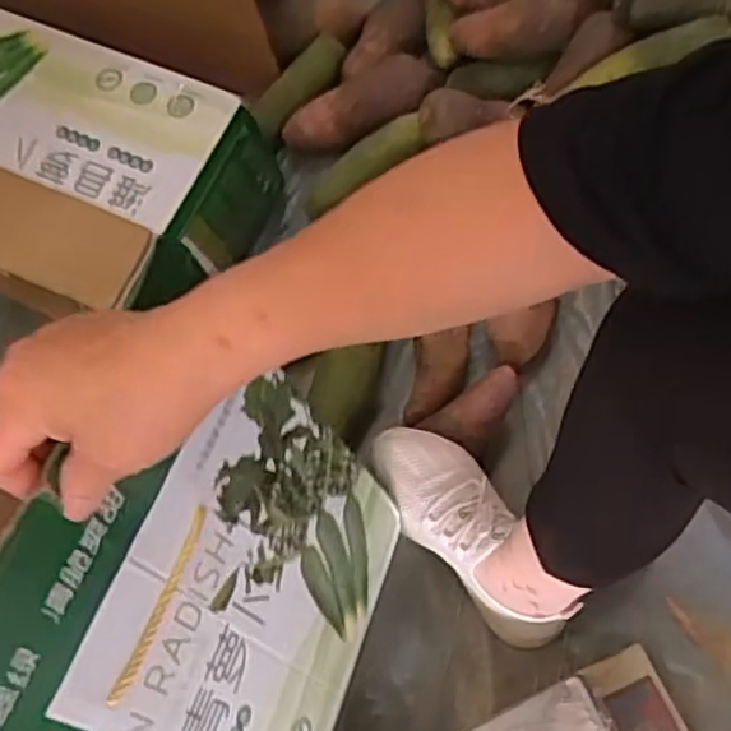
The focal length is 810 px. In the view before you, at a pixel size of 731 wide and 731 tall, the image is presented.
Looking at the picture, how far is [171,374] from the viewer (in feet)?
1.134

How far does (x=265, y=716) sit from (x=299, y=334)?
1.059 ft

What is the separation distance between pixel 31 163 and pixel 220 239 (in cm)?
19.5

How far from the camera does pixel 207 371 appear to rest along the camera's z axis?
0.349 meters

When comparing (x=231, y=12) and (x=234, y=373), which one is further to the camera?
(x=231, y=12)

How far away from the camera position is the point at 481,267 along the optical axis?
34.1 cm

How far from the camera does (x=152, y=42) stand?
1107 mm

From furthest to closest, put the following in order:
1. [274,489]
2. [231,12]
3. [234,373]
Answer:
1. [231,12]
2. [274,489]
3. [234,373]

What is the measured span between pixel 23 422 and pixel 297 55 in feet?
2.647

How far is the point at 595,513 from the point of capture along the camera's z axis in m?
0.539

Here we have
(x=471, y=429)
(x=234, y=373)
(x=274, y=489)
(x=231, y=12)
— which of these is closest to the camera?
(x=234, y=373)

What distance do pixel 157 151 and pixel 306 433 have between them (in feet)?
1.391

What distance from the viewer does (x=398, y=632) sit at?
0.744 m

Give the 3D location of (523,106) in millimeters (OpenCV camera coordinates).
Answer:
(185, -282, 935)

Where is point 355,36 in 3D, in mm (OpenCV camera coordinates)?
(-1, -391, 1064)

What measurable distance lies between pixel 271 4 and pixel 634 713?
2.825 ft

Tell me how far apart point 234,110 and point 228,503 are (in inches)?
19.23

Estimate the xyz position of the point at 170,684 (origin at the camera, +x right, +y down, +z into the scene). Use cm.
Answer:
(-11.3, 19.2, 47.7)

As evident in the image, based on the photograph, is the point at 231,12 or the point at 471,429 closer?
the point at 471,429

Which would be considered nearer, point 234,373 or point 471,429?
point 234,373

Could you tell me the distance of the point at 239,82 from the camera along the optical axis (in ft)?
3.717

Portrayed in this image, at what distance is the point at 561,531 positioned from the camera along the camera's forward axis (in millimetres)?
560

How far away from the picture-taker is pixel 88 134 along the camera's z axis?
90.1cm
